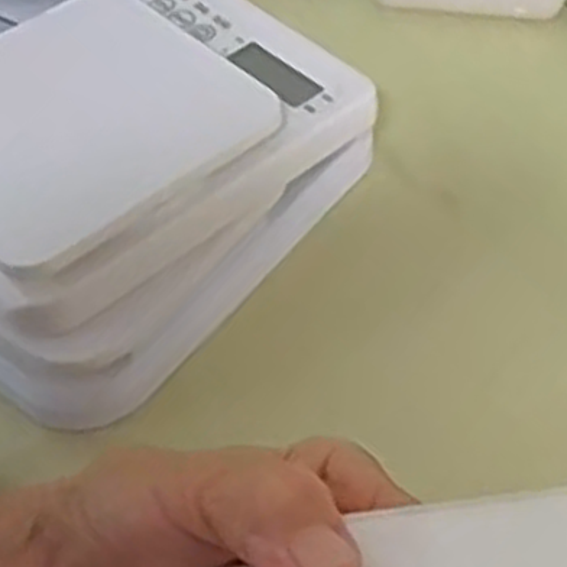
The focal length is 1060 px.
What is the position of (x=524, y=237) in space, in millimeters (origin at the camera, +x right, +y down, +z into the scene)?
(103, -19, 450)

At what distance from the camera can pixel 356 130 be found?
1.471 ft

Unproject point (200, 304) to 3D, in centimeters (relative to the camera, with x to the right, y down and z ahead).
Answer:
(-3.3, 0.8, 42.5)

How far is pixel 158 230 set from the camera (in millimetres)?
400

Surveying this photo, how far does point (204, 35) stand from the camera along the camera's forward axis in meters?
0.474

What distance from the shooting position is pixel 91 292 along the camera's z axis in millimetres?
390

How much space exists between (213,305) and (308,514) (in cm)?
18.5

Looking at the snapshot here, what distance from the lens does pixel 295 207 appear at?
17.67 inches

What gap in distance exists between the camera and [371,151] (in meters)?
0.475

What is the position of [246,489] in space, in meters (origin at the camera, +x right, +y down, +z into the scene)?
(-0.009, 0.050, 0.267)

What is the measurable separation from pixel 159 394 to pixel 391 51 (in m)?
0.220

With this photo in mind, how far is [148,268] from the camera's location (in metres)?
0.402

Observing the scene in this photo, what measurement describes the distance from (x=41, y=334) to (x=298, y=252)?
116 mm

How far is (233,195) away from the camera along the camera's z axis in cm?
41.9

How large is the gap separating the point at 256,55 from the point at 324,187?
0.223 feet

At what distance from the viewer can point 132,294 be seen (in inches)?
15.80
